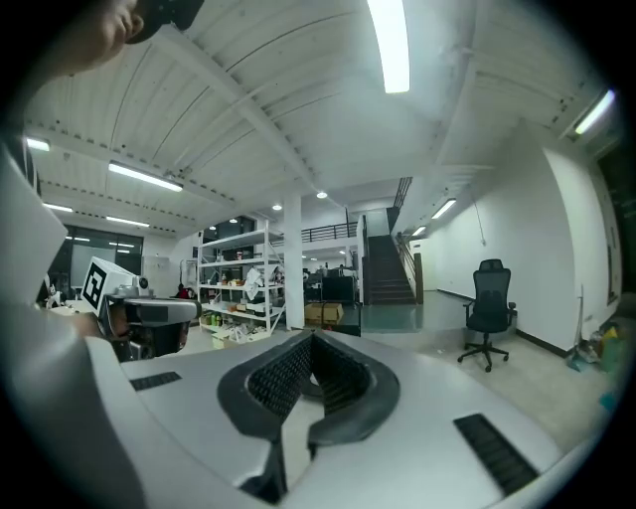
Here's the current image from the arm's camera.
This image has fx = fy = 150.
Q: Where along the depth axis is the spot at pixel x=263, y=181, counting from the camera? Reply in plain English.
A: About 8.2 feet from the camera.
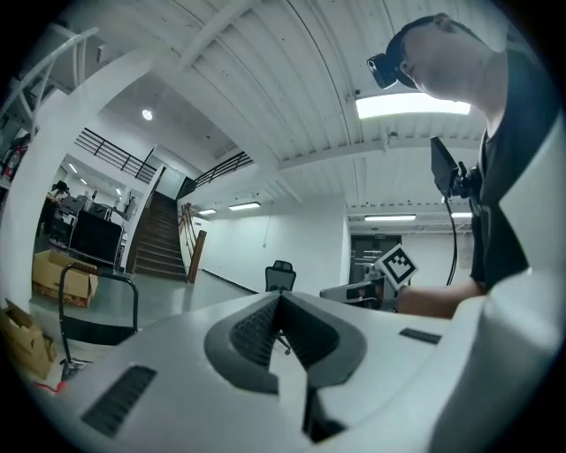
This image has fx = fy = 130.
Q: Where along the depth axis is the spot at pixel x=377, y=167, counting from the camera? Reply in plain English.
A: About 6.1 feet from the camera.
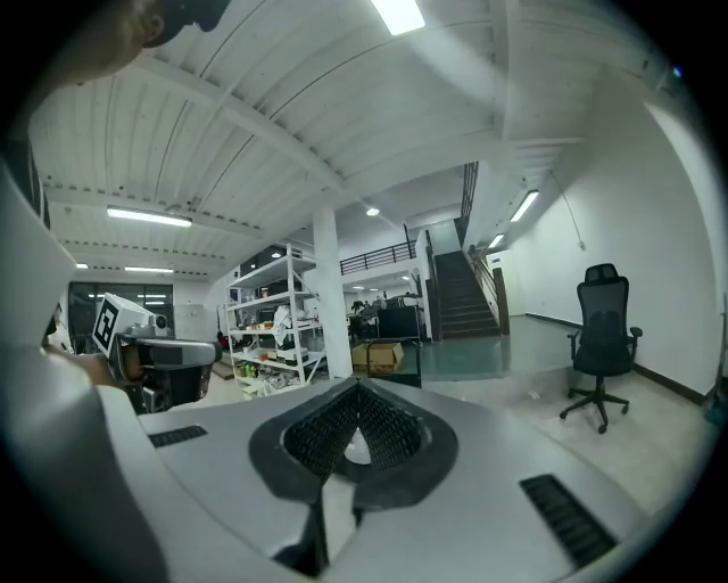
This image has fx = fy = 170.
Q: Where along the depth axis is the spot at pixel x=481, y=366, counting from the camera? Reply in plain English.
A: About 5.7 feet from the camera.
